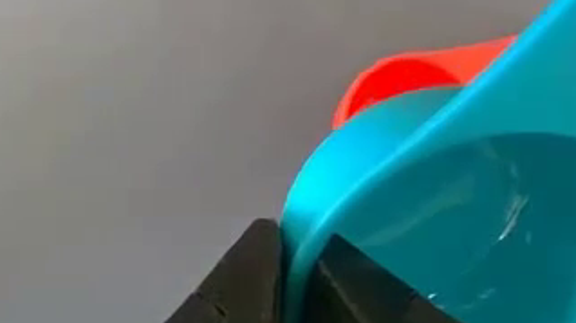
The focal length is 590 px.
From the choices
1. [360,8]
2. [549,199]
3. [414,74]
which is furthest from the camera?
[360,8]

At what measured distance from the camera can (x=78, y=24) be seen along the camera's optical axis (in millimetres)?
241

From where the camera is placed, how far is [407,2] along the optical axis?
0.849ft

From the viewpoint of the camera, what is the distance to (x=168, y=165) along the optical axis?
24.5 centimetres

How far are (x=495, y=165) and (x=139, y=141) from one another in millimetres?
169

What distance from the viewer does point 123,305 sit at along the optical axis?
241 millimetres

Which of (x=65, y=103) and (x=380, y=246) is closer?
(x=380, y=246)

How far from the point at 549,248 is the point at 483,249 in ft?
0.037

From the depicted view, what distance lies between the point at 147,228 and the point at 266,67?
85 millimetres

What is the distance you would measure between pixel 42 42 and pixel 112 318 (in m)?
0.120

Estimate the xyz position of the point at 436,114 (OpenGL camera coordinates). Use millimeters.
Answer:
(20, 7, -84)

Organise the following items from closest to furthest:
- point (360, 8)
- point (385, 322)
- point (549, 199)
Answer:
point (385, 322), point (549, 199), point (360, 8)

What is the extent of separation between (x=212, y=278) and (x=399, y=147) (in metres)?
0.032

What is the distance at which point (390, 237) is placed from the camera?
0.108 meters

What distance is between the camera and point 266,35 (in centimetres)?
25.1

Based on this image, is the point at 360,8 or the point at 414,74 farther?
the point at 360,8

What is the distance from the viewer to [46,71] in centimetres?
23.9

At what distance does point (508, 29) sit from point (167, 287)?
0.608 ft

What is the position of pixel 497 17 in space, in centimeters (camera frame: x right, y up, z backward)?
(9.1, 6.4, -26.4)

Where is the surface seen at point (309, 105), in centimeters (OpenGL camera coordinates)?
(0.9, 2.4, -25.3)

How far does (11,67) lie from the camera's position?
23.7 centimetres

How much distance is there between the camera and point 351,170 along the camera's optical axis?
89 mm

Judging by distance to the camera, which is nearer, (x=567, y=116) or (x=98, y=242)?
(x=567, y=116)
